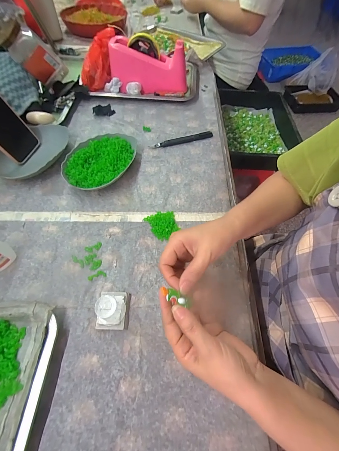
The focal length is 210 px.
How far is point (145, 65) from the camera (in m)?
0.516
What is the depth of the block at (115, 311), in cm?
28.5
